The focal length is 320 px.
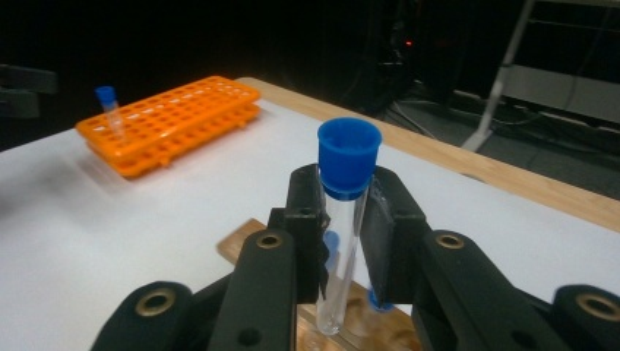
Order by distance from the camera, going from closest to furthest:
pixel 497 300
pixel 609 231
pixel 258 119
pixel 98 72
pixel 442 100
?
pixel 497 300 < pixel 609 231 < pixel 258 119 < pixel 98 72 < pixel 442 100

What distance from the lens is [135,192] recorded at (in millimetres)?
393

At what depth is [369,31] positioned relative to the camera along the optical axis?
145.2 centimetres

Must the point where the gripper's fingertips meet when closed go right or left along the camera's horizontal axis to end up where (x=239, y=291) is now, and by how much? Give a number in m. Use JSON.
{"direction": "left", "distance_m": 0.021}

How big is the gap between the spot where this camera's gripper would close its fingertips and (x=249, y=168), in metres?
0.331

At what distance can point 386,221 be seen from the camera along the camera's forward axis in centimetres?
7.4

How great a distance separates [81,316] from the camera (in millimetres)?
265

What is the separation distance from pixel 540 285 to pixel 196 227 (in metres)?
0.340

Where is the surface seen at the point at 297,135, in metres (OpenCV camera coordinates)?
(-0.019, -0.062, 0.499)

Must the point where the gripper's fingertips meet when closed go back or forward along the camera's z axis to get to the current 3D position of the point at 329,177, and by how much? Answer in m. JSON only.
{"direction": "back", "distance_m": 0.039}

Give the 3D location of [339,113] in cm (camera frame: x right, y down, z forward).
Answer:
(5.7, -11.5, 59.1)

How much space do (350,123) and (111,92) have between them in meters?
0.371

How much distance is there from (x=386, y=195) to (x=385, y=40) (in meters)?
1.955

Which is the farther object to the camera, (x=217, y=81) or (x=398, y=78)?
(x=398, y=78)

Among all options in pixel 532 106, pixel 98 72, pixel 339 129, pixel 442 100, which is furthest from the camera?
pixel 532 106

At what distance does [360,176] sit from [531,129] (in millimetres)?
2075

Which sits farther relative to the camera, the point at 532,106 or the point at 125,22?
the point at 532,106

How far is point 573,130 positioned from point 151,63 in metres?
2.122

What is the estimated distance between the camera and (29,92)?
0.288 meters

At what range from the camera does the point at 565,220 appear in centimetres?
35.0

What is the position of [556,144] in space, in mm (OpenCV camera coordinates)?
(1273, -160, 1625)

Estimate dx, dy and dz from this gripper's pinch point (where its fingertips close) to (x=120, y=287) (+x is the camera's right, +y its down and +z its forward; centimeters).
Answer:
(-18.1, 9.6, 17.5)

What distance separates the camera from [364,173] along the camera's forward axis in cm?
7.2

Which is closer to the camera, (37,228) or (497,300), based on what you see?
(497,300)

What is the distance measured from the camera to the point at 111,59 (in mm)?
1061

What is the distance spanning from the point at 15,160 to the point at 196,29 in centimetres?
107.8

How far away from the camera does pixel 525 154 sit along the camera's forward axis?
5.093 ft
